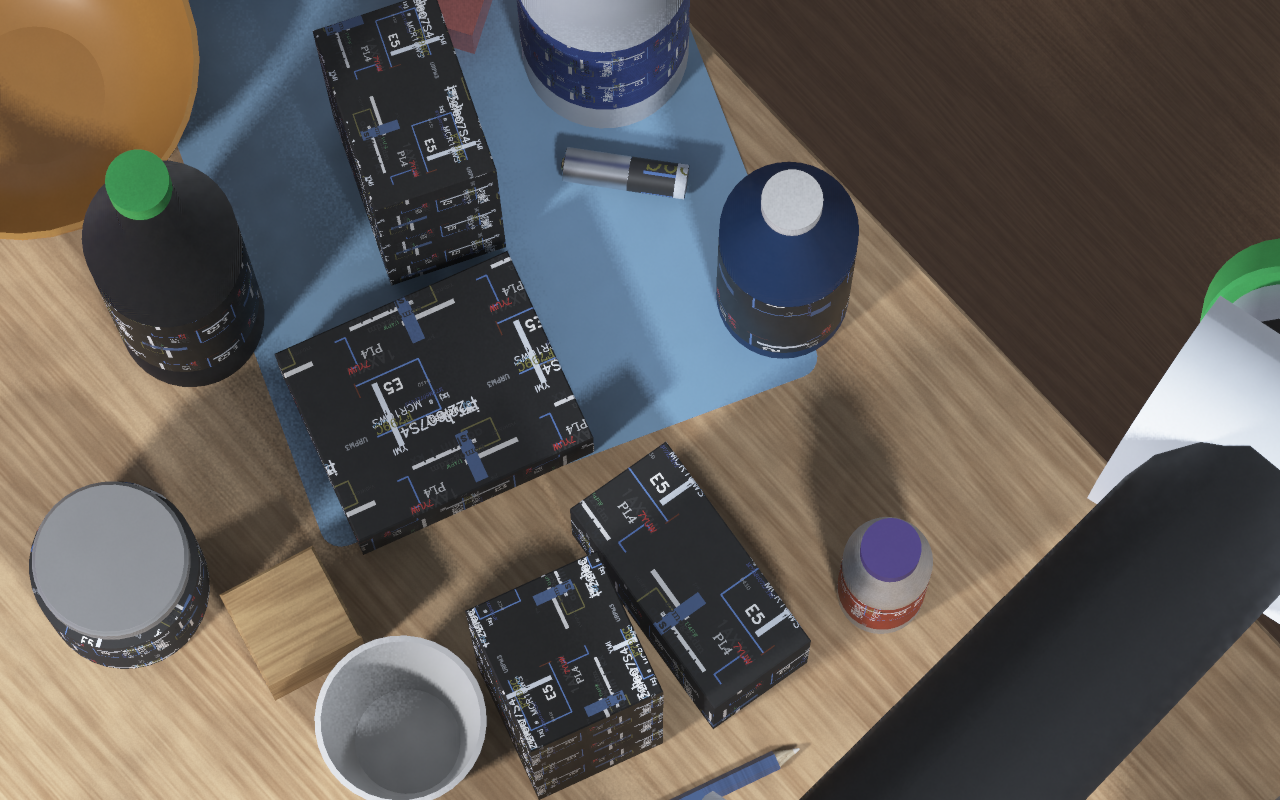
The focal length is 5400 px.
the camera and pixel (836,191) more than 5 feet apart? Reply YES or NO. YES
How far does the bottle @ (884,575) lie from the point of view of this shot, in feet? 8.7
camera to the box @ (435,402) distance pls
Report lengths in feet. 9.1
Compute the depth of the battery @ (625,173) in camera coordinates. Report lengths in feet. 9.2
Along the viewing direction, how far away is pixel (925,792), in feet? 6.7
